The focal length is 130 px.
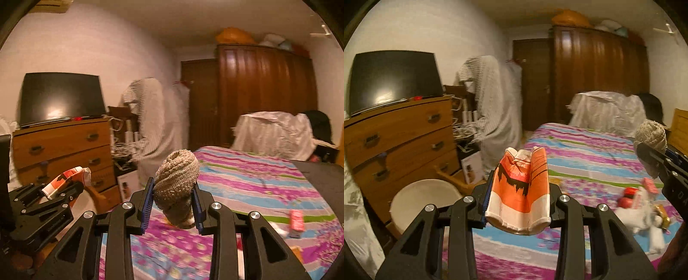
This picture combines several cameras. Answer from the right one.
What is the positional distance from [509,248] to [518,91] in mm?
2238

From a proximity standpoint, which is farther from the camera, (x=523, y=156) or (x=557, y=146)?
(x=557, y=146)

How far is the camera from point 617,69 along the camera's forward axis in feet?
4.575

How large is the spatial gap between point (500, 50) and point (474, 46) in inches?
31.50

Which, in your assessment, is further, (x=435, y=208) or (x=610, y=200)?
(x=610, y=200)

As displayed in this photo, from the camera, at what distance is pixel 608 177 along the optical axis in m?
0.435

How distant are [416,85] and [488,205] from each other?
3.370ft

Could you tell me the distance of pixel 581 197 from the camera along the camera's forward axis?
1.138 ft

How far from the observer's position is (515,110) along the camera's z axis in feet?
5.569

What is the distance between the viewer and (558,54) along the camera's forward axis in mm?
1661

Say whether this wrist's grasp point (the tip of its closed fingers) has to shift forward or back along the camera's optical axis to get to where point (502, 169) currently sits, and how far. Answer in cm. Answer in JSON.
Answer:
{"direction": "back", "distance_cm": 3.1}

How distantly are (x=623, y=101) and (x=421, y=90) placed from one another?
7.196 feet

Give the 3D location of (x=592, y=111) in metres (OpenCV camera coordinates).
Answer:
(0.880, -0.375, 1.342)

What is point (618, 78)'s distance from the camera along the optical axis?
1.436 meters

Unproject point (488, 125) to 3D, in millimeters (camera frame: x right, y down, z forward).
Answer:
(-268, -167, 1216)

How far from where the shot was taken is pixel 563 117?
1946mm

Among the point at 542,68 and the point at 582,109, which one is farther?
the point at 542,68

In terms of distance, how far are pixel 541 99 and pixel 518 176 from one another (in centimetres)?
248.6

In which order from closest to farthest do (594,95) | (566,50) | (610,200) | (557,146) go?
1. (610,200)
2. (557,146)
3. (594,95)
4. (566,50)

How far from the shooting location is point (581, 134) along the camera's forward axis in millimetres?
971

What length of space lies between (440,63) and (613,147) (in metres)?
1.640

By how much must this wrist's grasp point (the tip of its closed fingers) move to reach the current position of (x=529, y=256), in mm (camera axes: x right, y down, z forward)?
(24, 180, 50)

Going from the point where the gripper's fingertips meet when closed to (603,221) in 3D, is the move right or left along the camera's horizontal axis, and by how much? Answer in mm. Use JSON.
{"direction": "right", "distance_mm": 47}

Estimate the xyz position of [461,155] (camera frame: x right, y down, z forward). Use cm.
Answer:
(-41.3, 9.5, 91.9)

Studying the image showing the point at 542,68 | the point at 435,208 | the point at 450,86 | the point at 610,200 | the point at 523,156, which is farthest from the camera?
the point at 542,68

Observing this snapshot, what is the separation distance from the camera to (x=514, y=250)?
194 millimetres

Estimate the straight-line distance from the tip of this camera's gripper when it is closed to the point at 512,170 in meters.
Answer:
0.027
